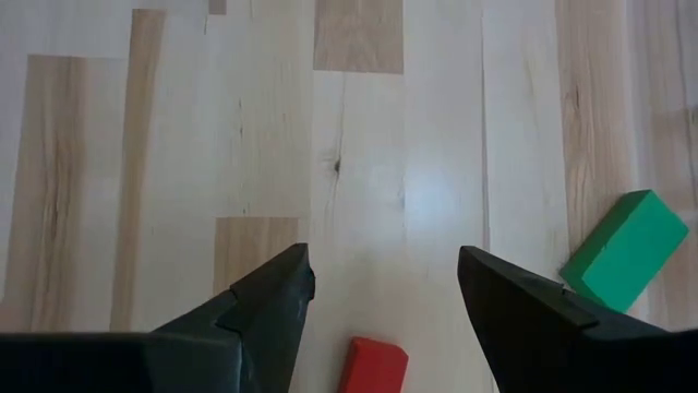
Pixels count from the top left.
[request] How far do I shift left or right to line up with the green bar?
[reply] Right 12cm
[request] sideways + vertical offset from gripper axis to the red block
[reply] Left 0cm and down 6cm
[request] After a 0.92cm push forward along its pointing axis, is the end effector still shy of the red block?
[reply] Yes
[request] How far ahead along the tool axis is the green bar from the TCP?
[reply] Roughly 5cm
